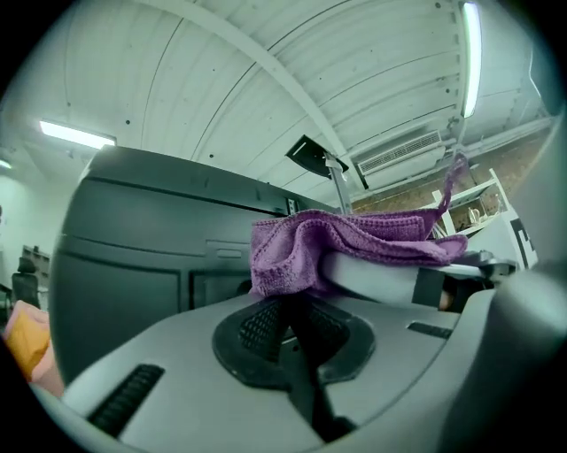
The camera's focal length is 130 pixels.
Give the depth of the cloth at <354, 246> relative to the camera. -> ~7 cm
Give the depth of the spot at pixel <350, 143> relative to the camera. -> ~153 cm
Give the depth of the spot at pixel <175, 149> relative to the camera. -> ~127 cm
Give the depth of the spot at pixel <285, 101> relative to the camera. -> ~102 cm
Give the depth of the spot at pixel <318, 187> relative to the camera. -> ~243 cm
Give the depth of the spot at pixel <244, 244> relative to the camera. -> ~25 cm
